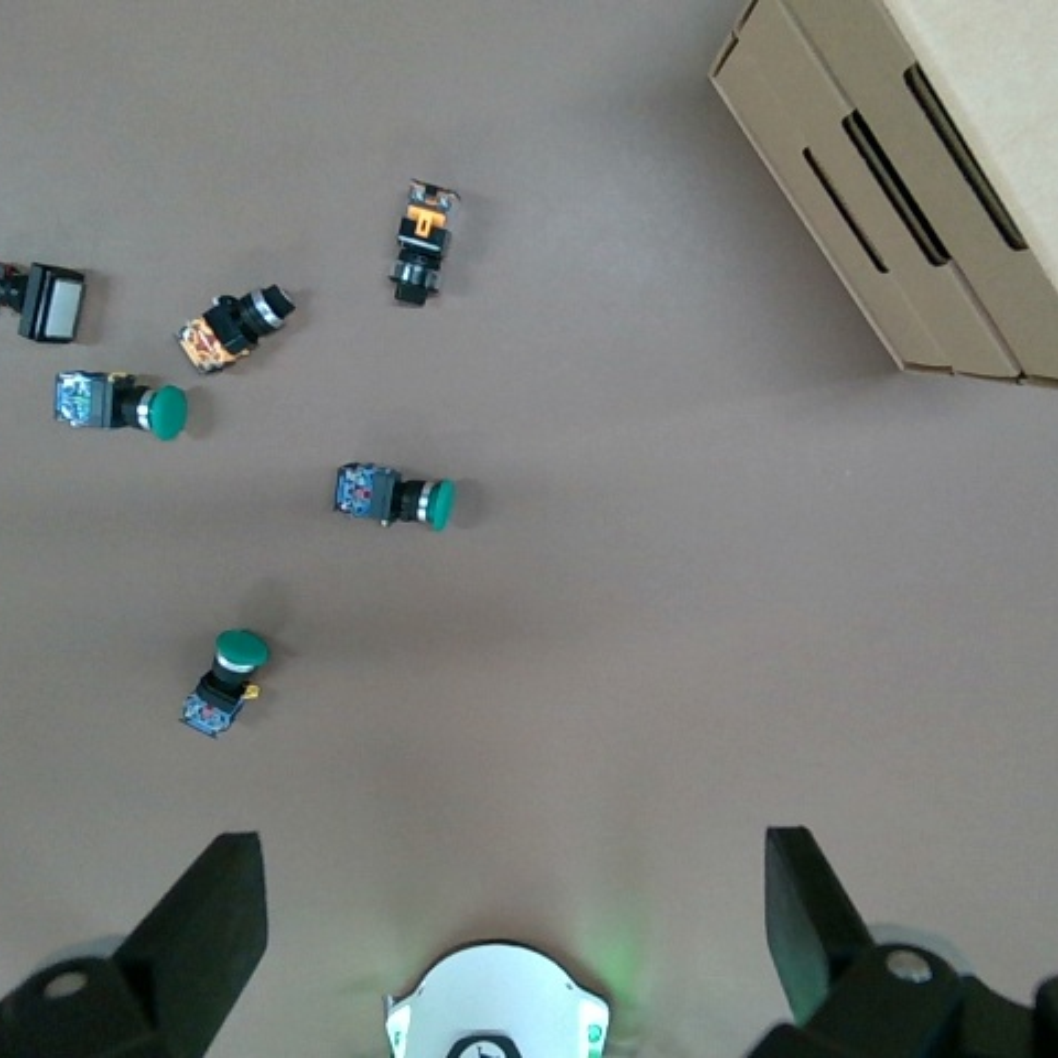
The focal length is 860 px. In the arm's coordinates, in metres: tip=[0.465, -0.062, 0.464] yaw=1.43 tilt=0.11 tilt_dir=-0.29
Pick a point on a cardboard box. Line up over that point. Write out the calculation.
Cardboard box: at (1030, 186)
Where the gripper would land: (560, 471)
Offset right in the image ~ 0.195 m
Offset up in the image ~ 0.154 m
Image right, in the arm's axes = (cos(yaw), sin(yaw)) = (cos(1.43), sin(1.43)) = (0.140, 0.990)
Image up, in the arm's axes = (-sin(yaw), cos(yaw)) = (-0.990, 0.140)
Move = offset right * image right + offset up * image up = 0.195 * (0.140, 0.990) + 0.154 * (-0.990, 0.140) = (-0.125, 0.215) m
New position = tip + move = (0.465, -0.062) + (-0.125, 0.215) = (0.340, 0.153) m
Length of the move = sqrt((-0.125)**2 + 0.215**2) = 0.249 m
Lined up to begin with (within 0.02 m)? 0.249 >= 0.02, so no
